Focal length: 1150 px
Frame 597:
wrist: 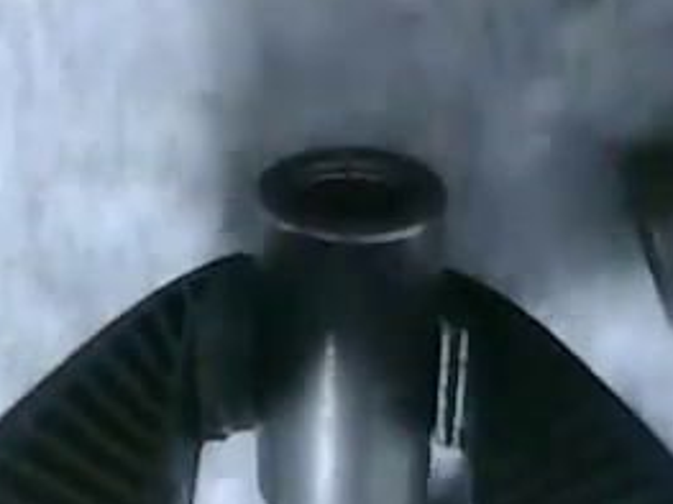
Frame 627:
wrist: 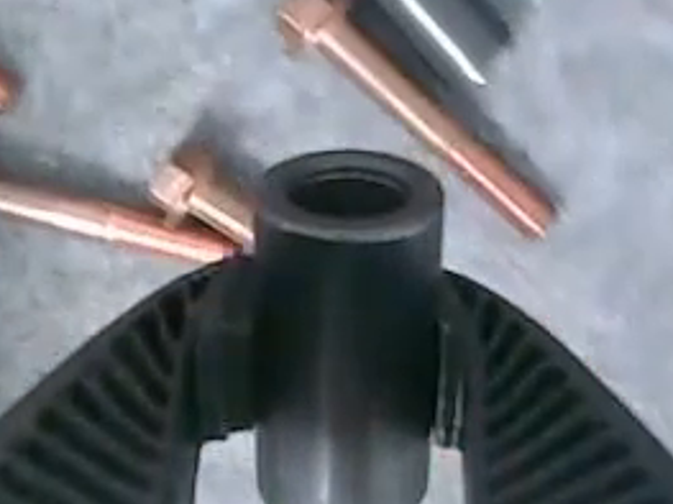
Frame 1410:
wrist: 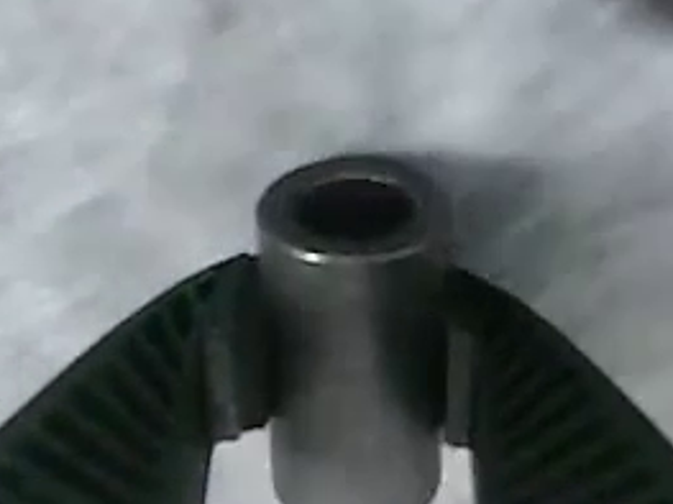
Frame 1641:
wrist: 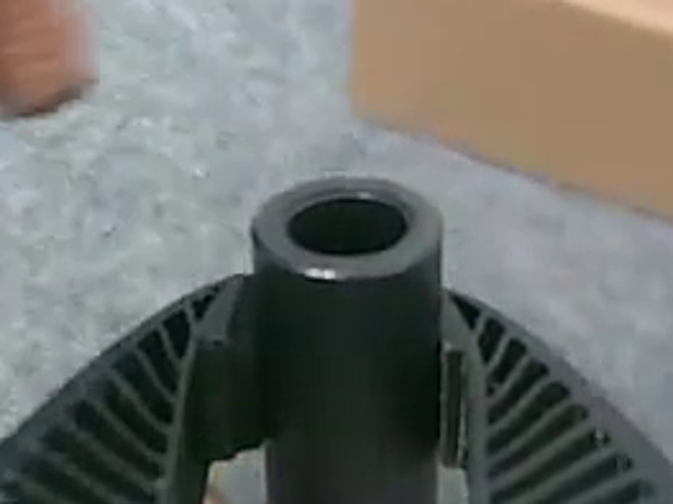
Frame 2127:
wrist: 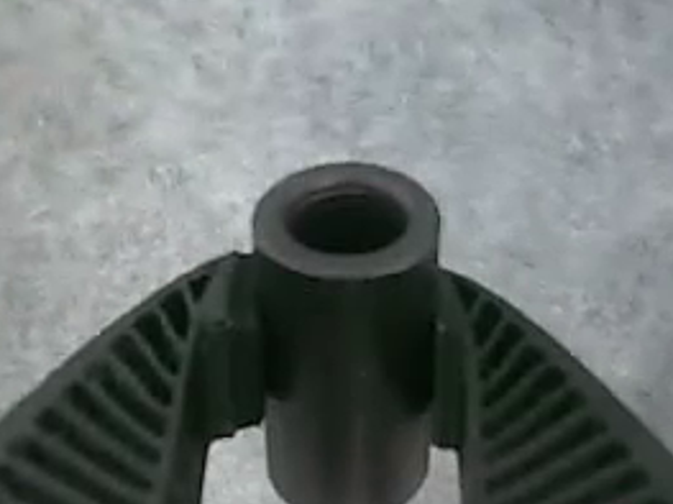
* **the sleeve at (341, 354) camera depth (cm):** 12
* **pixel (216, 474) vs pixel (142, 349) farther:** pixel (216, 474)
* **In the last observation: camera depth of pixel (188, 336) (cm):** 12
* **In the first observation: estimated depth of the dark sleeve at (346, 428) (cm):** 11
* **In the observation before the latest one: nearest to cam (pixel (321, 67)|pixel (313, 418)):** pixel (313, 418)
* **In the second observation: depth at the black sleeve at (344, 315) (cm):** 11
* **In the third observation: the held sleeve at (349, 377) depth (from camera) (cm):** 11
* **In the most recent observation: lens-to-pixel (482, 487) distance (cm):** 10
